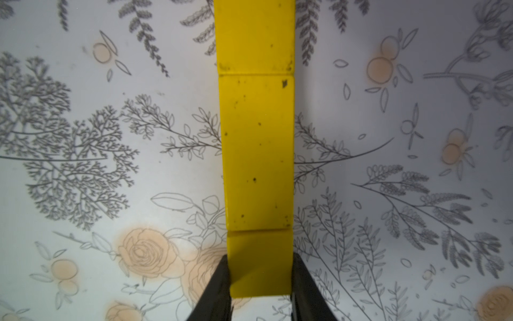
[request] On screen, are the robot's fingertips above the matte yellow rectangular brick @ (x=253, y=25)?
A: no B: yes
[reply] A
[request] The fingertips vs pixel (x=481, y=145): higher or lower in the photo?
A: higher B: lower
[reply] B
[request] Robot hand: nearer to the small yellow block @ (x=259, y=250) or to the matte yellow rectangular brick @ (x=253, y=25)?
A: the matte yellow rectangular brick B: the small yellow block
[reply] B
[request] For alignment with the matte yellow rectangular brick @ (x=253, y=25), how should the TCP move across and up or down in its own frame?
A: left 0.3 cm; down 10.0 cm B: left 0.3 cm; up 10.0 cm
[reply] B
